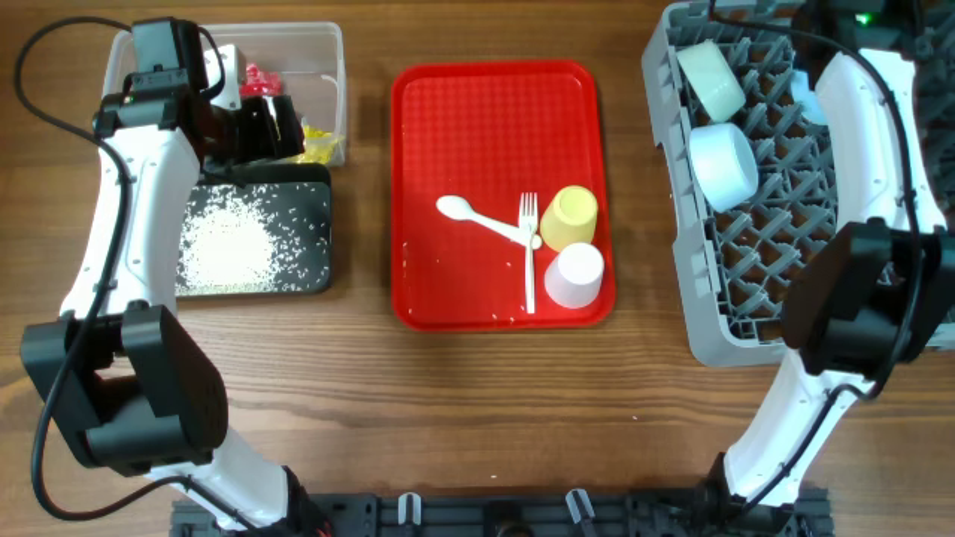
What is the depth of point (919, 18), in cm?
68.0
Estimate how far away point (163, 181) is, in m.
0.519
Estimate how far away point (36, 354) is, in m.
0.427
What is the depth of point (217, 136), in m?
0.621
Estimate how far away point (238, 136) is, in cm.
70.3
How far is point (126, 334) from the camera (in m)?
0.429
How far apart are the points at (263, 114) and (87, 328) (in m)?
0.352
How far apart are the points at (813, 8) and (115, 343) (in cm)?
67.2
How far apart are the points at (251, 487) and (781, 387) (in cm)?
48.1
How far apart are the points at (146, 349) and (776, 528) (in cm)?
60.9
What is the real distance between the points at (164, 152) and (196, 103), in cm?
7.0
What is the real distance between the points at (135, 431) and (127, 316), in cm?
8.6
